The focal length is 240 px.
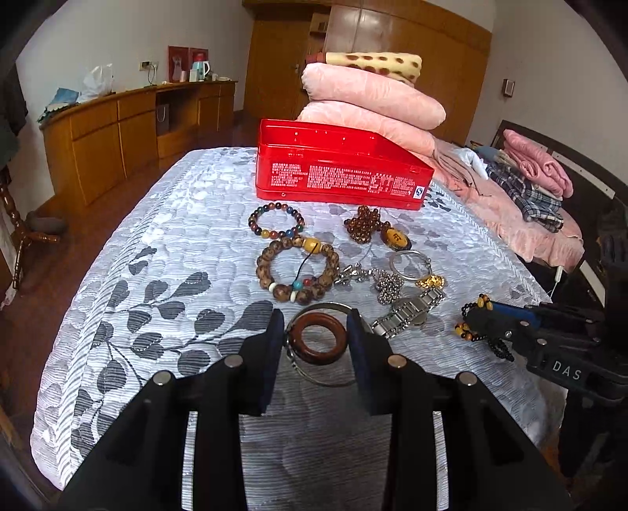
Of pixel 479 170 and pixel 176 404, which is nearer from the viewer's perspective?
pixel 176 404

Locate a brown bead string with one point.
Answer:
[364,225]

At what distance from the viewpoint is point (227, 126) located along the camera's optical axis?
2465mm

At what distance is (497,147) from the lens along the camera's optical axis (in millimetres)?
1957

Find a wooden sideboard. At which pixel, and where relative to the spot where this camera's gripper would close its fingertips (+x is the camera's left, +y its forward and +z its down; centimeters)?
(129, 130), offset (123.1, 93.6, -87.9)

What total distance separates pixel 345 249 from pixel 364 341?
153 mm

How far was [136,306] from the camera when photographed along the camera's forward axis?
0.469 feet

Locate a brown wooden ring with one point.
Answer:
(319, 341)

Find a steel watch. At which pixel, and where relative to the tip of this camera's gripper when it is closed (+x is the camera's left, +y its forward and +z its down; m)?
(408,313), offset (-0.072, 0.046, 0.008)

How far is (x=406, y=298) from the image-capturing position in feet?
0.63

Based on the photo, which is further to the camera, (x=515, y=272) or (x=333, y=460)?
(x=515, y=272)

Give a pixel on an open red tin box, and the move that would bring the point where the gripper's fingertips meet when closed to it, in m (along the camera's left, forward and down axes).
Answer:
(341,173), offset (-0.031, 0.153, -0.139)

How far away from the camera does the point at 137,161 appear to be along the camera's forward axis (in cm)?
126.6

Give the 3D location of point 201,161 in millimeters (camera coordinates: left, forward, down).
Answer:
(204, 370, -171)

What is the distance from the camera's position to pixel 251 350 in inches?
3.32

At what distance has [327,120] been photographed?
0.93 m

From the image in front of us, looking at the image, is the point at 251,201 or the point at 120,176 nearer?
the point at 251,201

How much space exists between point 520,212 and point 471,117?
2.92m

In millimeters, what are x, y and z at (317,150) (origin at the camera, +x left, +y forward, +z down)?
(-2, 260, -124)

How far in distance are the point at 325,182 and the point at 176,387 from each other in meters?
0.27

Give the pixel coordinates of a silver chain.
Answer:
[386,281]

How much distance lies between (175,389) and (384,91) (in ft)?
3.64

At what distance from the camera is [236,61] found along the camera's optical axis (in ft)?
8.83
